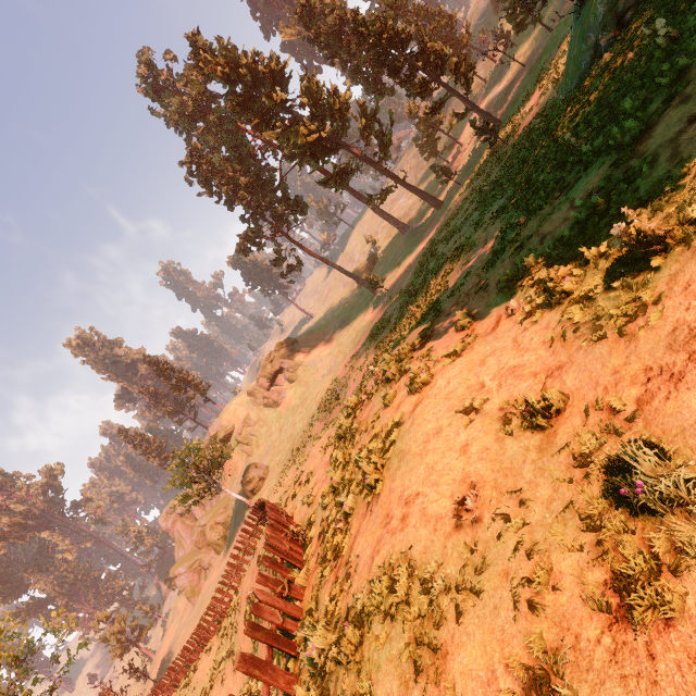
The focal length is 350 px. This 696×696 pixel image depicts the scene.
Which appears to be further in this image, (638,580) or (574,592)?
(574,592)

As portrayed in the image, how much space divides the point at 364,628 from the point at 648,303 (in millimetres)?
6047

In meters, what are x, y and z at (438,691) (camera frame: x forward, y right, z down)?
(3.70, 0.97, 3.65)

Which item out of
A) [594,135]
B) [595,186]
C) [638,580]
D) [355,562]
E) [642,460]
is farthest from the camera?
[594,135]

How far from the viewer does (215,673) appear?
18.7 metres

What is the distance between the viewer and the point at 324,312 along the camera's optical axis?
248ft

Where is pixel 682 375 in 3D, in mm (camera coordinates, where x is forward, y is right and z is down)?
(3771, 3624, 301)

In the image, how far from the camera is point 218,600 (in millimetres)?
20797

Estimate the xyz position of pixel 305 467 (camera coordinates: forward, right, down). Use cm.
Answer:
(1598, -197, 547)

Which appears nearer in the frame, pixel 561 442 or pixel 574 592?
pixel 574 592

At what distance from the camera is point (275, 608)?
7832 millimetres

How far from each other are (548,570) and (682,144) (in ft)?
25.0

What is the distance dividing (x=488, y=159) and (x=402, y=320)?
1837 centimetres

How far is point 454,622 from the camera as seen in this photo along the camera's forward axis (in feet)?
13.2

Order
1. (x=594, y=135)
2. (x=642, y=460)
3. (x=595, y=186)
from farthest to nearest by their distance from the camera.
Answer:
(x=594, y=135) > (x=595, y=186) > (x=642, y=460)

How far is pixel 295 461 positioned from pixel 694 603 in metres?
33.8

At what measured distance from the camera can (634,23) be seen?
42.7ft

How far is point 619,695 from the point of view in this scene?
8.79 ft

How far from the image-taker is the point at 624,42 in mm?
12922

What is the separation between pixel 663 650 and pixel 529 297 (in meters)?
6.79

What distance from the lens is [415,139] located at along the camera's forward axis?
49.0m

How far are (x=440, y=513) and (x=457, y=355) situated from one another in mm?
4231
